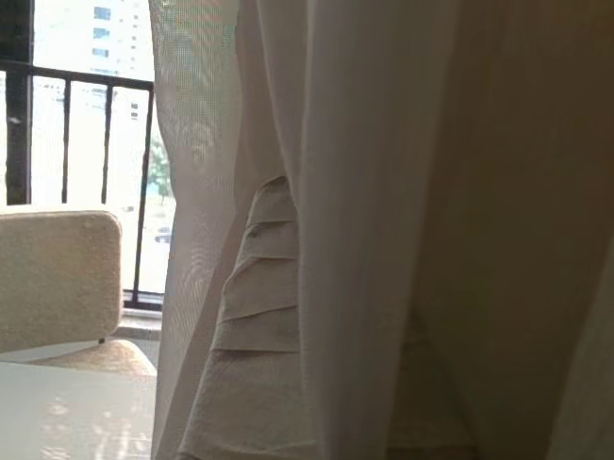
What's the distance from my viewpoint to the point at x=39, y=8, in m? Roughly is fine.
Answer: 1.77 m.
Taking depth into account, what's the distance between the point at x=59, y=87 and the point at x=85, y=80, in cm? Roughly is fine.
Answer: Estimated: 8 cm.
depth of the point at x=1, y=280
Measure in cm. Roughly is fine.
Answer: Roughly 153 cm.
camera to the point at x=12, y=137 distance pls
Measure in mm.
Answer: Roughly 1851 mm from the viewpoint.
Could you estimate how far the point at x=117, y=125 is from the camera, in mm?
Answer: Looks like 1877 mm.
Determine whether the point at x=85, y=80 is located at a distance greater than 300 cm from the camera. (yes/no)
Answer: No.
